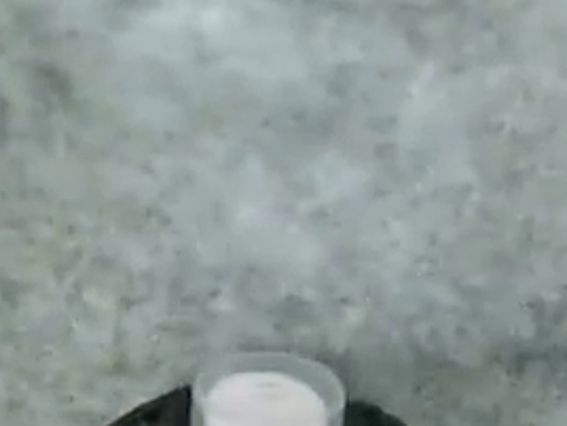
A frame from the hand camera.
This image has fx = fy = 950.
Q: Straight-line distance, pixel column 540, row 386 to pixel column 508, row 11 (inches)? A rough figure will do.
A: 2 inches
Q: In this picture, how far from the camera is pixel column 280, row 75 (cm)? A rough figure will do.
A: 11 centimetres
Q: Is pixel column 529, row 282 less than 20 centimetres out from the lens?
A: yes
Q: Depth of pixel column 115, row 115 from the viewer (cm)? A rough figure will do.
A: 11 centimetres
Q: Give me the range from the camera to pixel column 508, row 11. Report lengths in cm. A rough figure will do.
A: 10 centimetres
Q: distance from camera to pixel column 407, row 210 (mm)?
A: 111 millimetres
